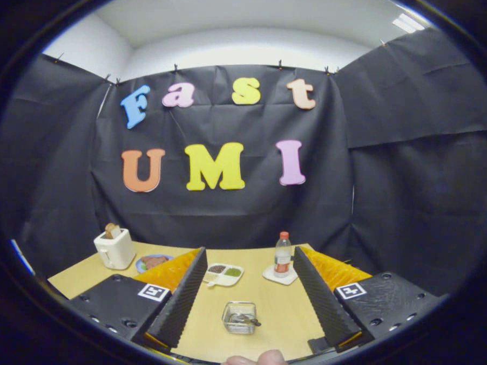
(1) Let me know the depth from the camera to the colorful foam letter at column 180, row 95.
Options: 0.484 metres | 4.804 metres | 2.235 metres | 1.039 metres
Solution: 1.039 metres
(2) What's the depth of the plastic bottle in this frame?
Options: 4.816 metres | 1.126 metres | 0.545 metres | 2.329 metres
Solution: 0.545 metres
